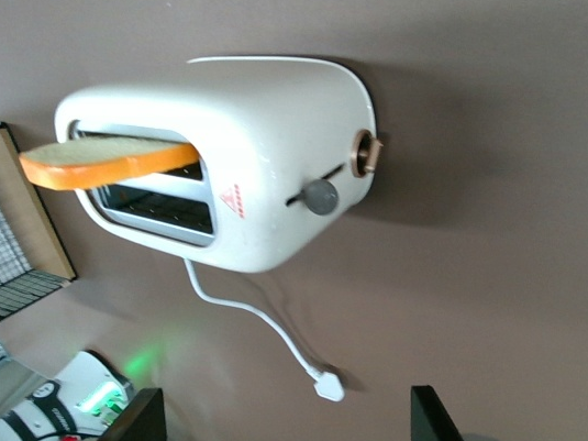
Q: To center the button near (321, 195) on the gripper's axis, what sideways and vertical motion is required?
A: It's 0.011 m right and 0.066 m up in the gripper's frame.
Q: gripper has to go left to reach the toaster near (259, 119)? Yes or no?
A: Yes.
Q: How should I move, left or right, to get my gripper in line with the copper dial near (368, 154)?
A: For the copper dial near (368, 154), it's right.
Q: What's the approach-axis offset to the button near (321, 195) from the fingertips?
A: Looks like 0.127 m.
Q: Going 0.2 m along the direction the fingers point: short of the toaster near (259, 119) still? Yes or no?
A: No.
